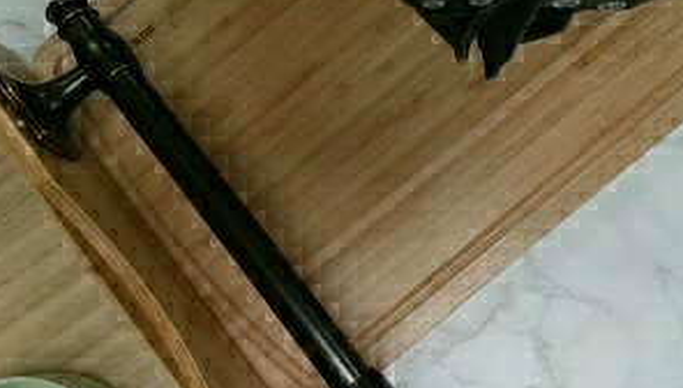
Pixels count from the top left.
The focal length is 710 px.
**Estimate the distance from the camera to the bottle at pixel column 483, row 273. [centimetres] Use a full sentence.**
I'd need a view that shows the bottle, and this one doesn't.

**Please give distance of the spot at pixel column 347, row 155 from the spot at pixel column 201, row 299. [centimetres] Tell me briefly.**
It's about 12.5 centimeters.

**How far does the brown cutting board at pixel column 395, row 146 lie from the point of view of this shot, in centimetres? Tell me briefly.**
44.8 centimeters or so.

